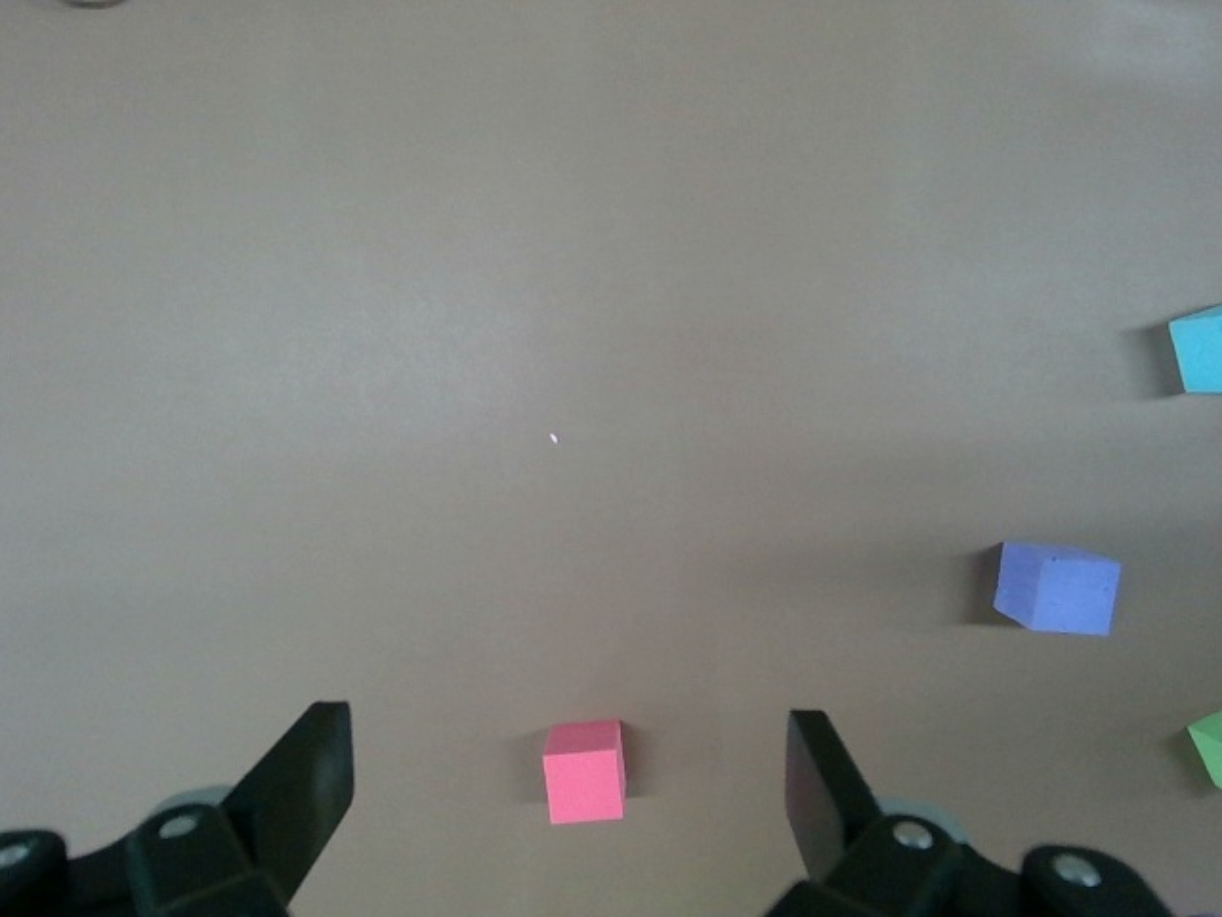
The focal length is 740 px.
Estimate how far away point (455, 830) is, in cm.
66.7
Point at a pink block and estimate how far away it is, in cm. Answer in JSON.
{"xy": [583, 755], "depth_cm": 60.0}
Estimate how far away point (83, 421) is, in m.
0.641
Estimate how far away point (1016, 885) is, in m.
0.101
